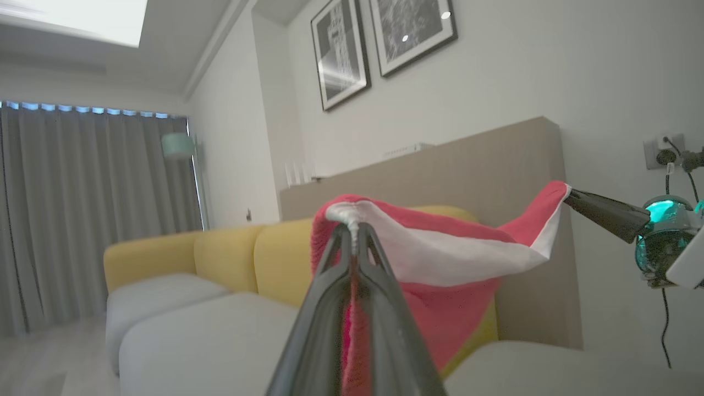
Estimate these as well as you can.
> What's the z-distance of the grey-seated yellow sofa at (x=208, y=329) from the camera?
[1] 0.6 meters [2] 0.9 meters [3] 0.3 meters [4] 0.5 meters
2
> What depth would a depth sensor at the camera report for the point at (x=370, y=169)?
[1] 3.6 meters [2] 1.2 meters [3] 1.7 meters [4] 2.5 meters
2
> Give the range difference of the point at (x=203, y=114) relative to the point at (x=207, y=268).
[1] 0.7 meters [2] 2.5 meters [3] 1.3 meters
1
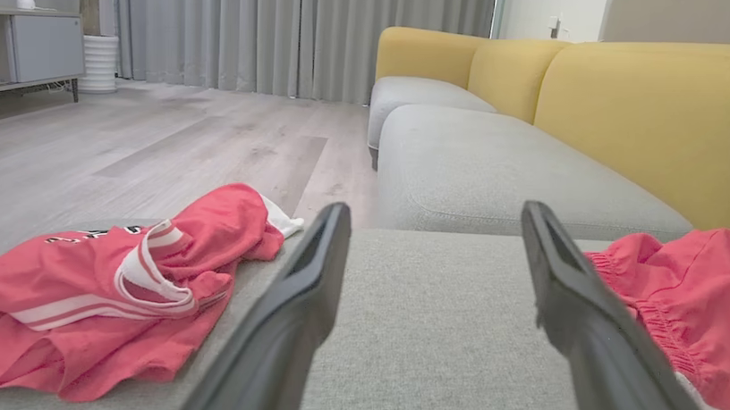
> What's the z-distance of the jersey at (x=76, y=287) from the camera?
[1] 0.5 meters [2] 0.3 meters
2
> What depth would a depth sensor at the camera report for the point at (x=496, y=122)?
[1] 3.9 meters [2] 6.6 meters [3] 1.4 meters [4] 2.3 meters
3
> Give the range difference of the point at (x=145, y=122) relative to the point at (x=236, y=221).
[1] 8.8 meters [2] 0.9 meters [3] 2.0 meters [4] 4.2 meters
3
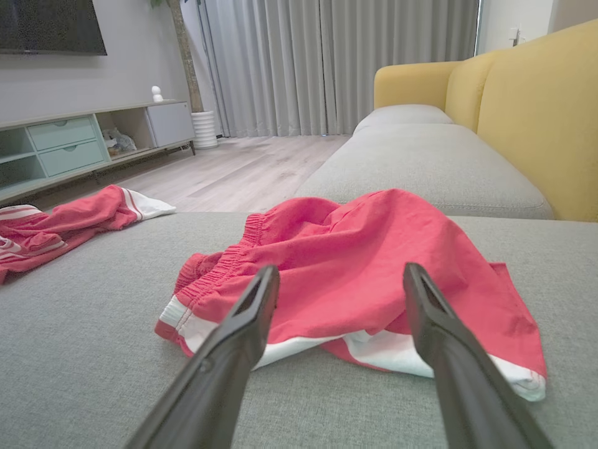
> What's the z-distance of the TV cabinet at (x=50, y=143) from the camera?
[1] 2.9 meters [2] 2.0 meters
2
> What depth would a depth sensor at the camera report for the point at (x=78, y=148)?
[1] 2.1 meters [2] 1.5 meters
1
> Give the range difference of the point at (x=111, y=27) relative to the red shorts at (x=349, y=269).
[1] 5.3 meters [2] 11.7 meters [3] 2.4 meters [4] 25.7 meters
3
